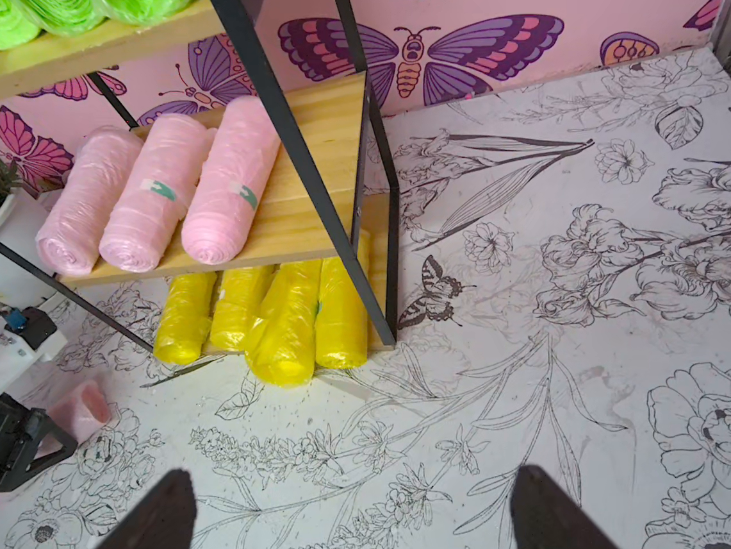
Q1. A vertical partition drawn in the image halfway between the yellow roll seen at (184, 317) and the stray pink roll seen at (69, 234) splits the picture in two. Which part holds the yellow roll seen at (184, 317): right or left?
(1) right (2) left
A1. (1)

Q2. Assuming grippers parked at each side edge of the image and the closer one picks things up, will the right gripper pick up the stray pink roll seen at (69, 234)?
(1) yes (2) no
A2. (2)

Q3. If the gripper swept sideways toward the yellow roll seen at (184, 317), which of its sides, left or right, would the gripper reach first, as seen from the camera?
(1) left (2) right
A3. (2)

